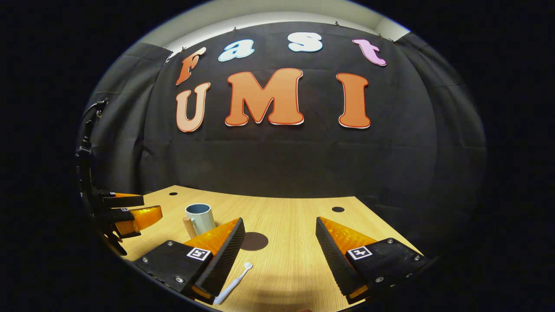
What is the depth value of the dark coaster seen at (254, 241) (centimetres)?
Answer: Approximately 30.0 cm.
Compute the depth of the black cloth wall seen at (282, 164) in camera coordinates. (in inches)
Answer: Roughly 24.2 in from the viewpoint.
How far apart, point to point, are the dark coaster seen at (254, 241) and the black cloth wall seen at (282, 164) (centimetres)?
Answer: Straight line: 38.8 cm.
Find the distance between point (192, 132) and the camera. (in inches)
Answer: I'd estimate 25.9 in.
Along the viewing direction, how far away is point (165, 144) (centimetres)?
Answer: Roughly 66.0 cm from the viewpoint.
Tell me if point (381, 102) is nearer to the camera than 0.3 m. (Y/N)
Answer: N
